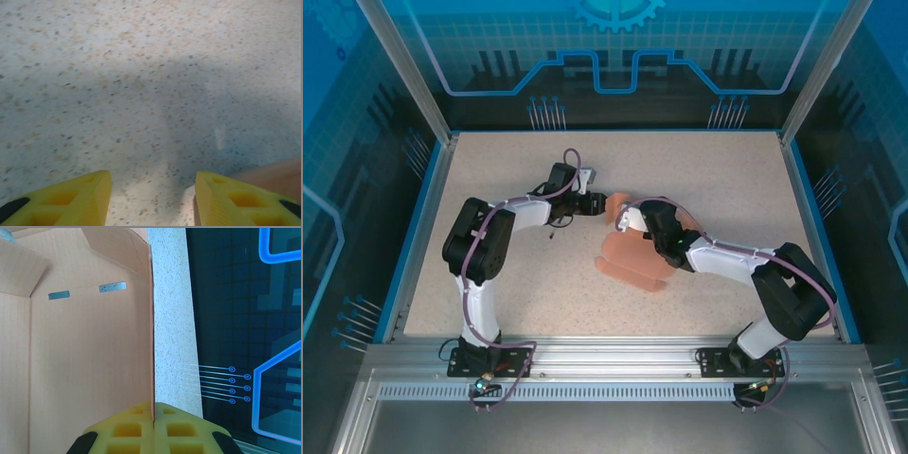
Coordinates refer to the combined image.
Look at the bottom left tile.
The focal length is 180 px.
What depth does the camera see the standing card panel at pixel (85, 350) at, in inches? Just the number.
6.7

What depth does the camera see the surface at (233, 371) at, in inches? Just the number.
19.9

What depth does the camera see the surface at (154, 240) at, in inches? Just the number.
11.8

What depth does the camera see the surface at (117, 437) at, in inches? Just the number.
2.4

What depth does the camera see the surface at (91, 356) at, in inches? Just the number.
6.6

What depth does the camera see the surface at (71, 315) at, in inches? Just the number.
6.8

